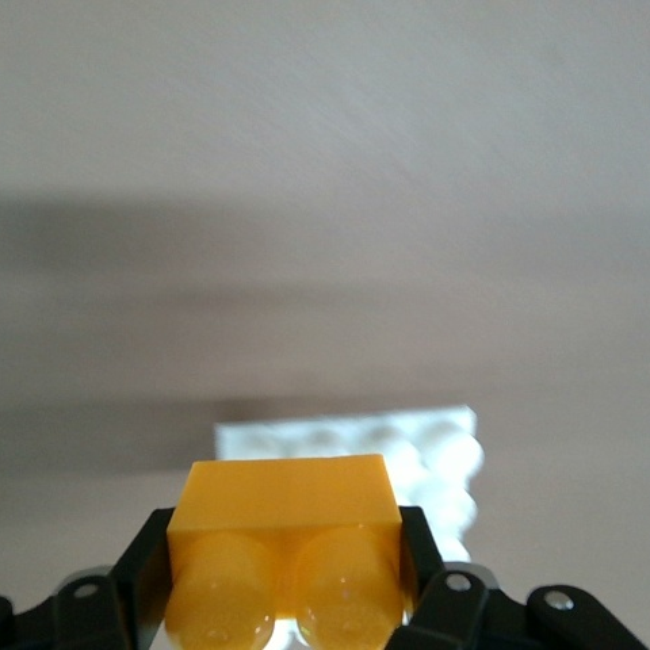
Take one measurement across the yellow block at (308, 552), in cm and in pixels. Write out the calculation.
True size ~ 6.1 cm
Edges: (169, 552), (398, 552)
Size in pixels = 398 - 169 = 229 px
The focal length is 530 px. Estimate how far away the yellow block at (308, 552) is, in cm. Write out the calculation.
Depth = focal length * true size / size in pixels = 530 * 6.1 / 229 = 14.1 cm
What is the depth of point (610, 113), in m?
0.238
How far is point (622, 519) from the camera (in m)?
0.319
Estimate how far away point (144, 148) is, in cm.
20.8
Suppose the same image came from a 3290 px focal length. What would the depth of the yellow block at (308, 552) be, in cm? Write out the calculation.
Depth = focal length * true size / size in pixels = 3290 * 6.1 / 229 = 87.6 cm
